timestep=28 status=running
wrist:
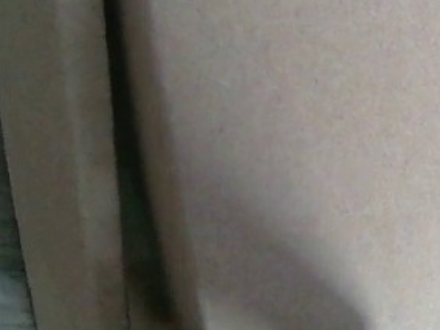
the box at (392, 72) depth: 10 centimeters.
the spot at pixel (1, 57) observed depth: 9 centimeters.
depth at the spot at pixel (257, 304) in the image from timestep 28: 8 centimeters.
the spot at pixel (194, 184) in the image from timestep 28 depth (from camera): 8 centimeters.
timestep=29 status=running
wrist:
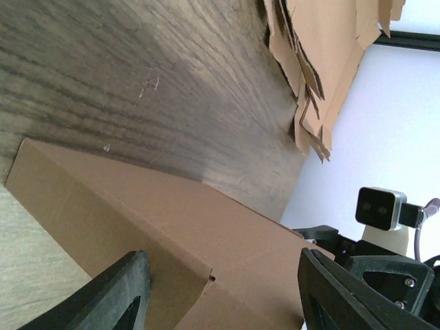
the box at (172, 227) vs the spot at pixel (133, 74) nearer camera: The box at (172, 227).
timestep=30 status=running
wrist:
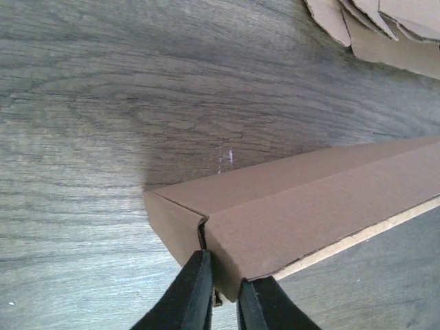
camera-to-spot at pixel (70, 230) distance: 19 centimeters.
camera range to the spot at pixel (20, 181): 18 centimeters.
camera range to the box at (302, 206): 11 centimeters.
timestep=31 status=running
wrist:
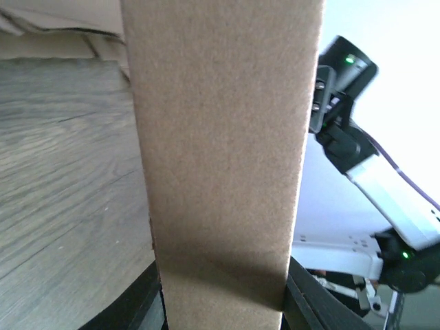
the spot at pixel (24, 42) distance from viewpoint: 31 centimeters.
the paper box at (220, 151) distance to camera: 6 centimeters.
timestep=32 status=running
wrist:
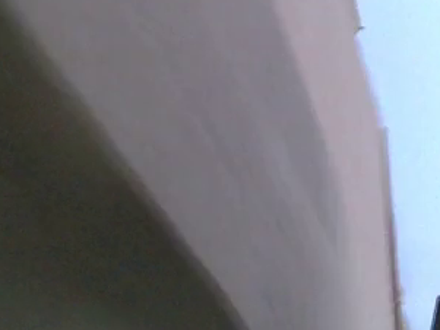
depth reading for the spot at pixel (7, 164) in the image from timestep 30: 17 centimeters.
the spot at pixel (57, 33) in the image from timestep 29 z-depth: 14 centimeters.
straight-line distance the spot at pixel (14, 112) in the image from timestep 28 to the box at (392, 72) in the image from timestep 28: 6 centimeters.
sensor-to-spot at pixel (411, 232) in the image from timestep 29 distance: 29 centimeters.
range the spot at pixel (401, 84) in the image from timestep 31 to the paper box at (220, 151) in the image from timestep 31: 74 centimeters.
